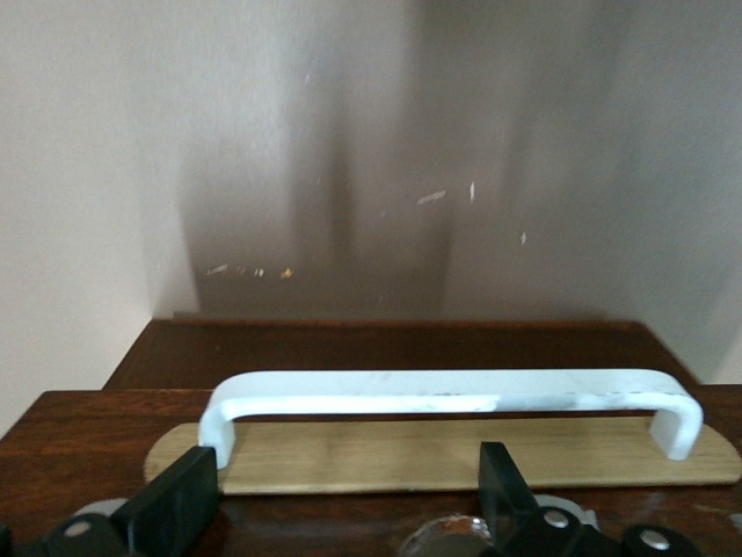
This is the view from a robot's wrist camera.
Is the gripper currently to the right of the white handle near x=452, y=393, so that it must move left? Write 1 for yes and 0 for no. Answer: 0
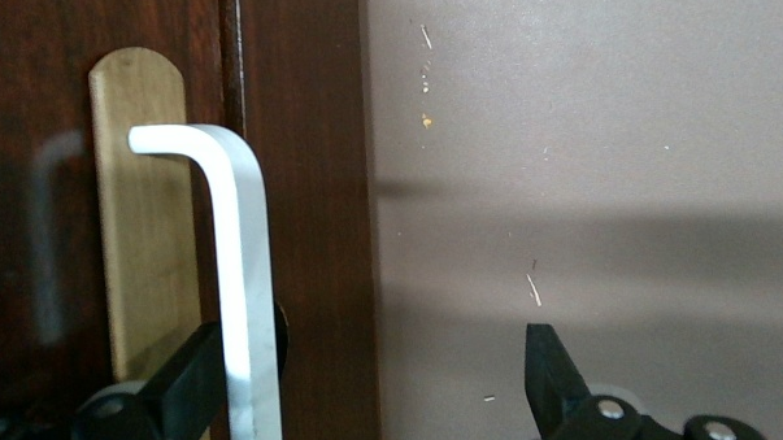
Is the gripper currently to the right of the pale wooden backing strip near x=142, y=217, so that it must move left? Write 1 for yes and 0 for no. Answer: 1
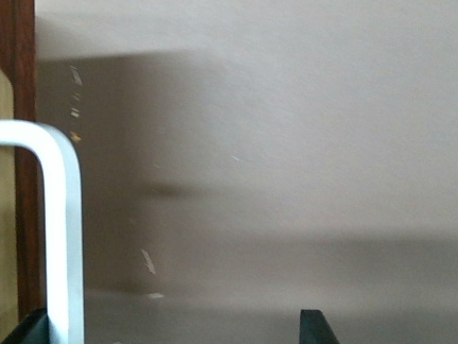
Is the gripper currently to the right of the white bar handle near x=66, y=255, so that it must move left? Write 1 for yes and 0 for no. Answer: 1
